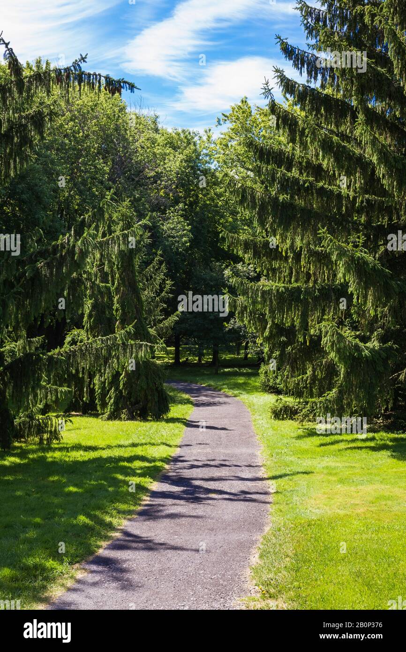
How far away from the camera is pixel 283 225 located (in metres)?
14.4

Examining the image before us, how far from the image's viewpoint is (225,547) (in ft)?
23.9

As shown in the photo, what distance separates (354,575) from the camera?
6.16 metres

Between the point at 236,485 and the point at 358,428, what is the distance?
5996 mm

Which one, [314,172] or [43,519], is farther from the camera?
[314,172]

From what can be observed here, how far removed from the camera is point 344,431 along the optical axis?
1565 centimetres

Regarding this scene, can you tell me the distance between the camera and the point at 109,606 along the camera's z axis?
5449mm

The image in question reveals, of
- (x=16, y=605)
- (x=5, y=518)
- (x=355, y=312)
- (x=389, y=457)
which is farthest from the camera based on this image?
(x=355, y=312)

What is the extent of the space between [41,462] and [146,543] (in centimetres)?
563

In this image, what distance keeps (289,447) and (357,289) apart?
4668mm

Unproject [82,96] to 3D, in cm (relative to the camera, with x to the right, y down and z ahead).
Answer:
(-740, -1409, 3206)

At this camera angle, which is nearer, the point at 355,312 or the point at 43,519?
the point at 43,519

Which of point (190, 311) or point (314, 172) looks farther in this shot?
point (190, 311)

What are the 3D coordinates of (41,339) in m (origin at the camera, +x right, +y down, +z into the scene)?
(-3.88, 0.32, 12.49)

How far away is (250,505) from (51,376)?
211 inches

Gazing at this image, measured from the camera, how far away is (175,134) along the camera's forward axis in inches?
1672

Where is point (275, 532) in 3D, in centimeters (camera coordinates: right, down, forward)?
(109, 309, 781)

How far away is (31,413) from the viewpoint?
1335cm

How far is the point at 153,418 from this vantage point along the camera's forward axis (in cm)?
1925

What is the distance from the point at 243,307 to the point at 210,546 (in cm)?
866

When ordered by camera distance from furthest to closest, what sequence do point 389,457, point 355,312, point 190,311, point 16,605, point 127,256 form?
point 190,311 → point 127,256 → point 355,312 → point 389,457 → point 16,605

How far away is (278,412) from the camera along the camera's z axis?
18.3 m
